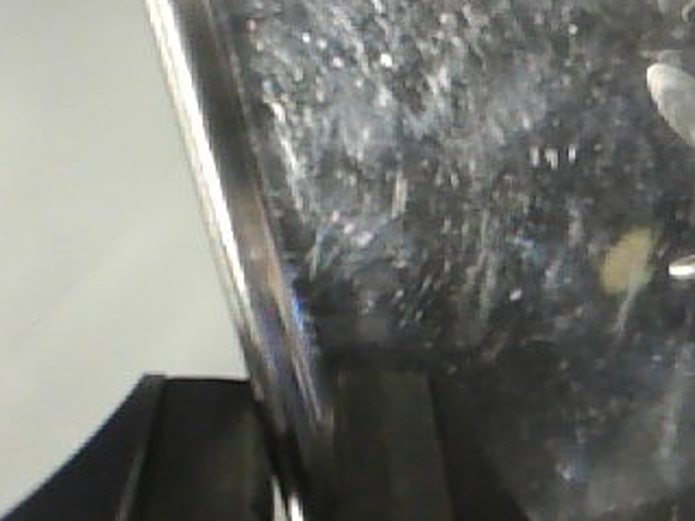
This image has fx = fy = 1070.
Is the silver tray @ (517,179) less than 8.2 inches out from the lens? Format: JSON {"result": true}
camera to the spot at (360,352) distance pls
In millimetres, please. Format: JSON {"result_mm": 149}
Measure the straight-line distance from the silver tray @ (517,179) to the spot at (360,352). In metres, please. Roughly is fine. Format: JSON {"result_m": 0.03}
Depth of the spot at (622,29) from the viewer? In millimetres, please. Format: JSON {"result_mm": 156}
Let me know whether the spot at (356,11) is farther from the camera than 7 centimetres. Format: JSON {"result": true}
